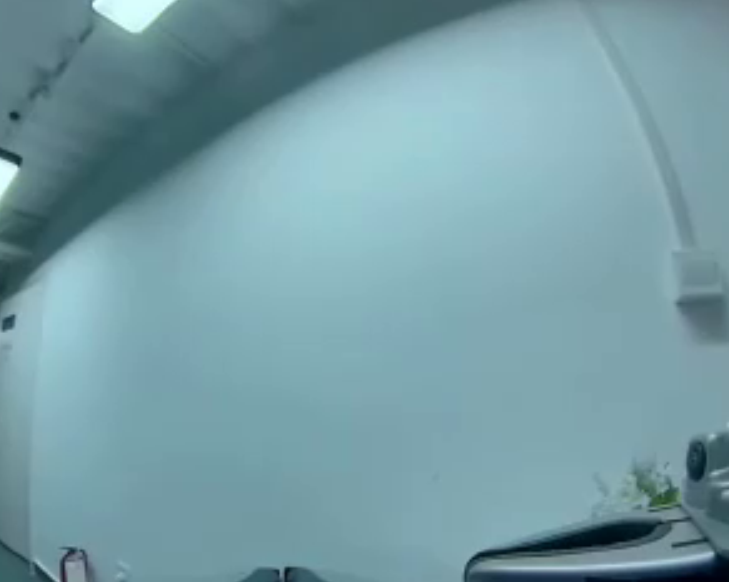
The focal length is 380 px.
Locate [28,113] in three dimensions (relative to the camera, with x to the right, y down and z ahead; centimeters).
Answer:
(-165.5, -105.4, 149.1)

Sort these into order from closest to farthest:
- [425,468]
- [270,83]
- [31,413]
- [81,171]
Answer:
[425,468]
[270,83]
[31,413]
[81,171]

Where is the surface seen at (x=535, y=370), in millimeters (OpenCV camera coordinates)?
(344, 146, 742)

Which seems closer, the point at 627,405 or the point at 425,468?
the point at 627,405

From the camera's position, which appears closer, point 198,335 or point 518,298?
point 518,298

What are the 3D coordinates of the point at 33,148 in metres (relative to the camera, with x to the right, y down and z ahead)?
(-1.895, -0.988, 1.759)

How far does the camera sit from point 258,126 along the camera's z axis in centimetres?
135.8

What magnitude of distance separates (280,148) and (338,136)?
22.2 cm

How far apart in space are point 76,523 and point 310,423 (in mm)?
1531

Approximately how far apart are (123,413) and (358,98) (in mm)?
1453

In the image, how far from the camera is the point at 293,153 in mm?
1228

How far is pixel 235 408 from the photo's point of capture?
3.402 feet

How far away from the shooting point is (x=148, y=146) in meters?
1.77

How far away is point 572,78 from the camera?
2.889 feet

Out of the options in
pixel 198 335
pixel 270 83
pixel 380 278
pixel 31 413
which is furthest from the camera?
pixel 31 413

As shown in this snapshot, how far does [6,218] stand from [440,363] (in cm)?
335.5

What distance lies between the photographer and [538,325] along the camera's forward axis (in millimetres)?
766

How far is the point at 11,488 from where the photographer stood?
1.72 meters

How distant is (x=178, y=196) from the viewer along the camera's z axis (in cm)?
148.7

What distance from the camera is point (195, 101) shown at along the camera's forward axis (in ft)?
5.40

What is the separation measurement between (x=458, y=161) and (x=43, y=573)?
2.93 metres

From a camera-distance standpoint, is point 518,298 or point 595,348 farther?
point 518,298

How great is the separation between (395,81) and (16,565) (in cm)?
345.0
